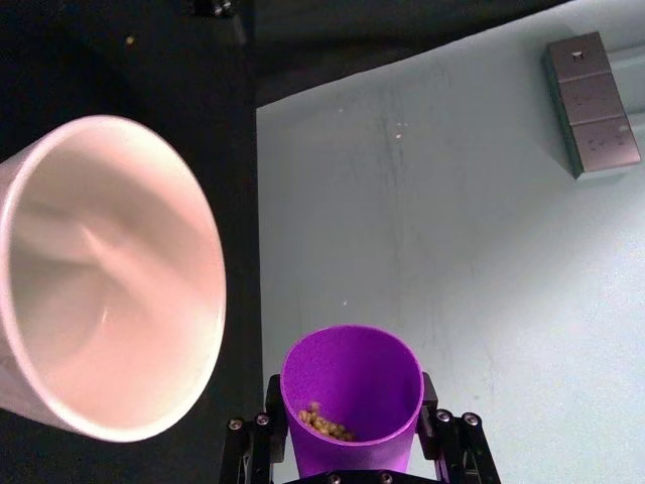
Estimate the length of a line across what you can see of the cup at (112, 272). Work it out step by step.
Real size ~ 12.2 cm
Endpoints: (112, 117), (112, 440)
Apparent size = 440 - 117 = 323 px
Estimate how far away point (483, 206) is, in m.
0.720
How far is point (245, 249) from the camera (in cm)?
44.5
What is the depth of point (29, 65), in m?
0.229
